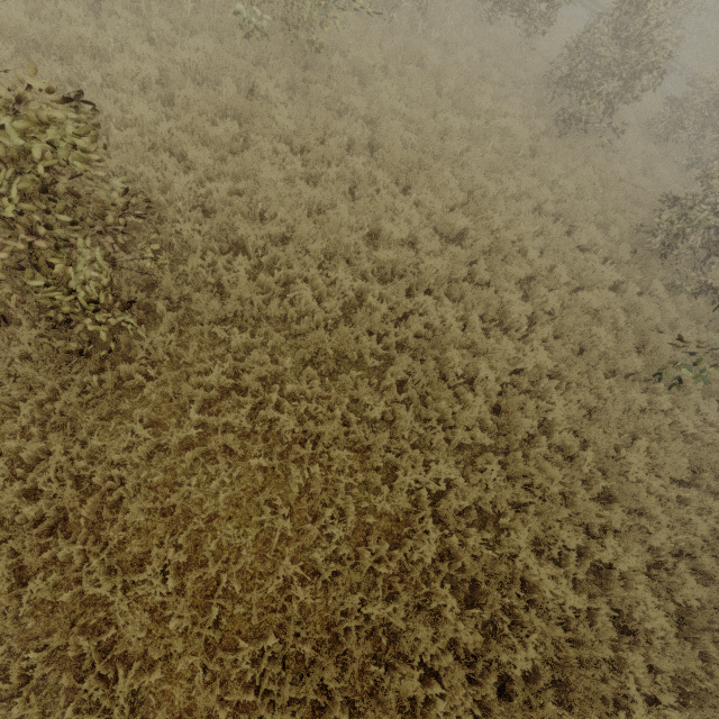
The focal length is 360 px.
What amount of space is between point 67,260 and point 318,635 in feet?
17.6

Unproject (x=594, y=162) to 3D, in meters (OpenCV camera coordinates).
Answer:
(8.12, -6.80, 12.41)

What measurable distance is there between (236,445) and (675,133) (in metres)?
20.9

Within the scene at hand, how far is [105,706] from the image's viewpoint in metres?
4.05

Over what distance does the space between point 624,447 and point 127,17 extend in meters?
15.0

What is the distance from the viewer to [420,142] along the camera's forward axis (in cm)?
986

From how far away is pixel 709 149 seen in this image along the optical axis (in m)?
16.8

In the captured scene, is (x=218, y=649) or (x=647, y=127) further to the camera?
(x=647, y=127)

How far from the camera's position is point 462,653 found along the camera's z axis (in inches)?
200

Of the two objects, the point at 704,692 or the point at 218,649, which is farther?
the point at 704,692

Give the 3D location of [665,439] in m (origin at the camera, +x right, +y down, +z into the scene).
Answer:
(7.10, 1.86, 8.34)

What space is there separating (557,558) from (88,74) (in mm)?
13105

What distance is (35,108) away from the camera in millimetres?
3436

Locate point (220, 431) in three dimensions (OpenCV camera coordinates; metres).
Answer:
(-2.13, 1.11, 5.51)

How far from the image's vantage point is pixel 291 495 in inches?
219

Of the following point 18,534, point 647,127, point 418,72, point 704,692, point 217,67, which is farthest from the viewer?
point 647,127

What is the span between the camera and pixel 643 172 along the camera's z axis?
45.8 ft

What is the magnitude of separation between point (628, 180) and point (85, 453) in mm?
17671

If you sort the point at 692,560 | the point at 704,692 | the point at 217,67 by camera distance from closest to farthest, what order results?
the point at 704,692 → the point at 692,560 → the point at 217,67

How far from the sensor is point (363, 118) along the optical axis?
9930 millimetres

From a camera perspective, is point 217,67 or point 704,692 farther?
point 217,67

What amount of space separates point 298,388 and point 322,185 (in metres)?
4.56

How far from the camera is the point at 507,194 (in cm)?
1000
